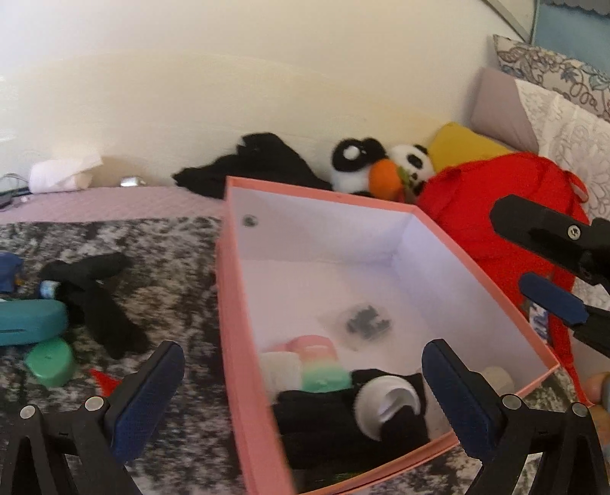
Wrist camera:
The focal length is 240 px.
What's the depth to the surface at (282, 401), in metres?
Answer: 0.193
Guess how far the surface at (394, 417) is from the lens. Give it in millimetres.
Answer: 187
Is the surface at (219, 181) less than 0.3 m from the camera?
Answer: No
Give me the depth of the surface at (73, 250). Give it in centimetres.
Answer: 29.8
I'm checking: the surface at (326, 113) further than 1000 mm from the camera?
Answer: No
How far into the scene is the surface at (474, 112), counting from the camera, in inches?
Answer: 24.7
